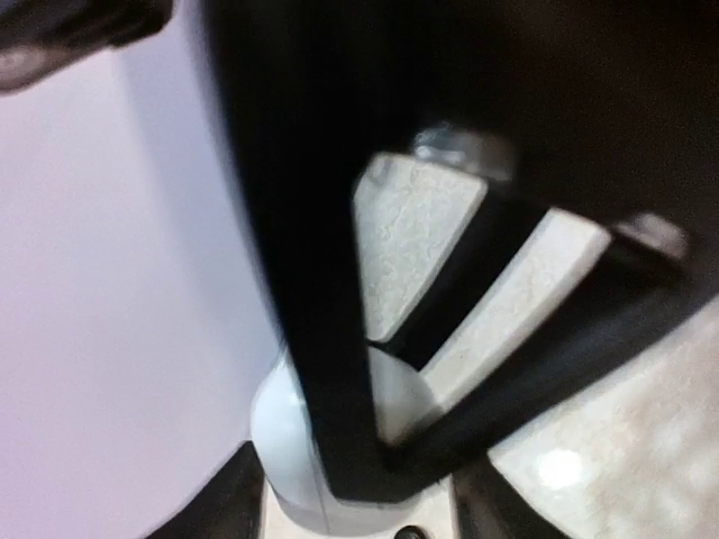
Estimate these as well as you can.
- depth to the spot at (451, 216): 20.3 in
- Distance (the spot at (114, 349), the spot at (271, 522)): 12.8 in
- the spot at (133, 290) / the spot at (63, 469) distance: 11.4 in
